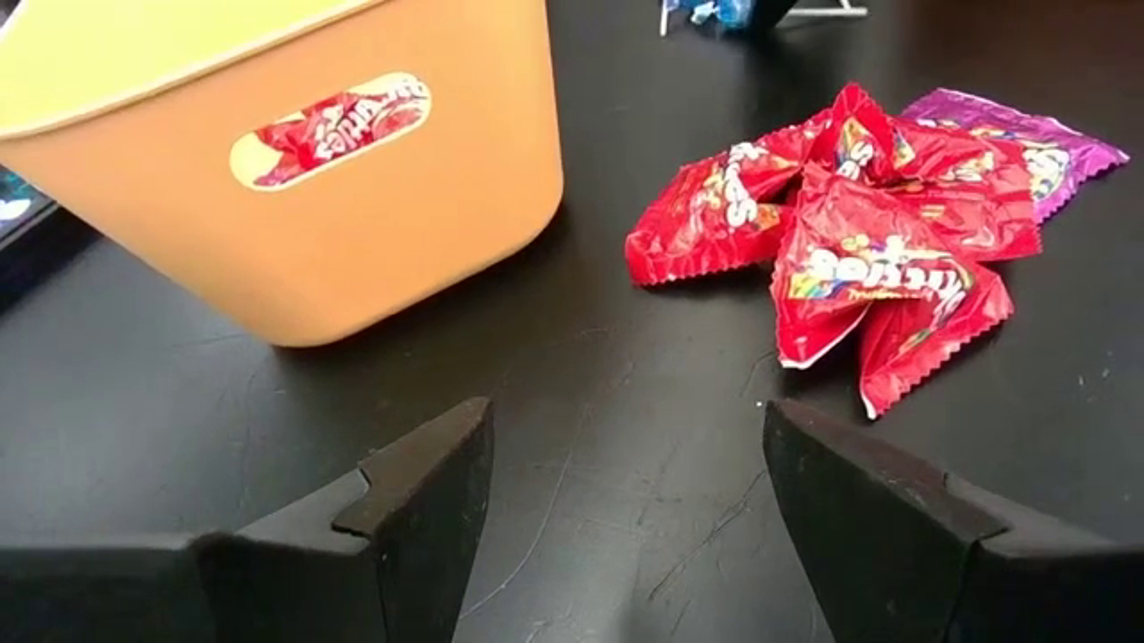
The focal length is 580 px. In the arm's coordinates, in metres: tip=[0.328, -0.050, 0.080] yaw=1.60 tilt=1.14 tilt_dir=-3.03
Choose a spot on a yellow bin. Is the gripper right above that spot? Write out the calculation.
Yellow bin: pixel (304, 143)
Where the gripper would land: (659, 579)
Gap right in the image ≈ -0.154 m
Gap up in the image ≈ 0.206 m
Image right, in the arm's axes = (cos(yaw), sin(yaw)) = (cos(1.60), sin(1.60)) = (-0.029, 1.000)
Image up, in the arm's axes = (-sin(yaw), cos(yaw)) = (-1.000, -0.029)
Move = gap right × image right + gap up × image up = -0.154 × (-0.029, 1.000) + 0.206 × (-1.000, -0.029) = (-0.202, -0.160) m
Goal = tip + move = (0.328, -0.050) + (-0.202, -0.160) = (0.126, -0.210) m
Distance to move = √((-0.202)² + (-0.160)²) = 0.258 m
Lined up (within 0.02 m)? 0.258 ≥ 0.02, so no
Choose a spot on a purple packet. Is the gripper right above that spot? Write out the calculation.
Purple packet: pixel (1069, 158)
Where the gripper would land: (659, 579)
Gap right in the image ≈ 0.169 m
Gap up in the image ≈ 0.133 m
Image right, in the arm's axes = (cos(yaw), sin(yaw)) = (cos(1.60), sin(1.60)) = (-0.029, 1.000)
Image up, in the arm's axes = (-sin(yaw), cos(yaw)) = (-1.000, -0.029)
Move = gap right × image right + gap up × image up = 0.169 × (-0.029, 1.000) + 0.133 × (-1.000, -0.029) = (-0.138, 0.165) m
Goal = tip + move = (0.328, -0.050) + (-0.138, 0.165) = (0.190, 0.115) m
Distance to move = √((-0.138)² + 0.165²) = 0.215 m
Lined up (within 0.02 m)? 0.215 ≥ 0.02, so no
